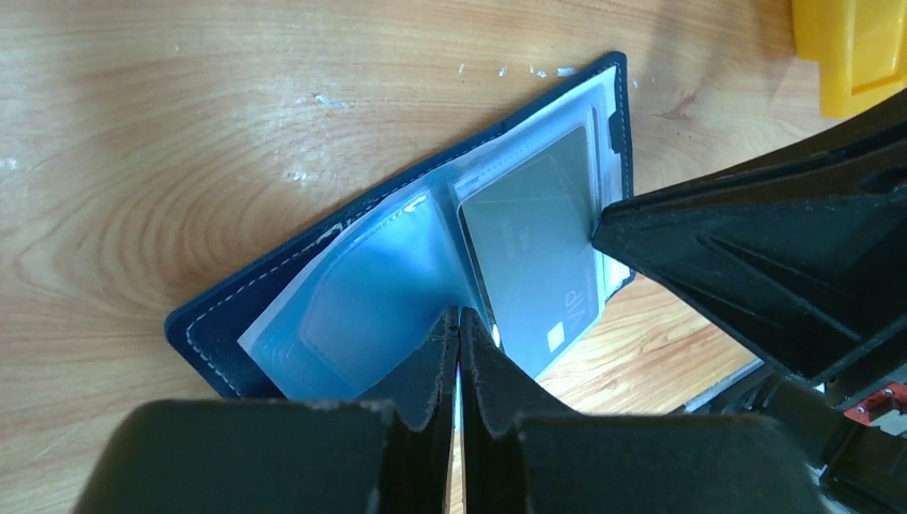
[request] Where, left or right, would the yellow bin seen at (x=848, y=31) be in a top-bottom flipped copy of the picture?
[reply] Right
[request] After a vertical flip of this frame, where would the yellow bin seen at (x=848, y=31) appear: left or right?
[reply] Right
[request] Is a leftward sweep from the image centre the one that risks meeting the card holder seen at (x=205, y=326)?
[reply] Yes
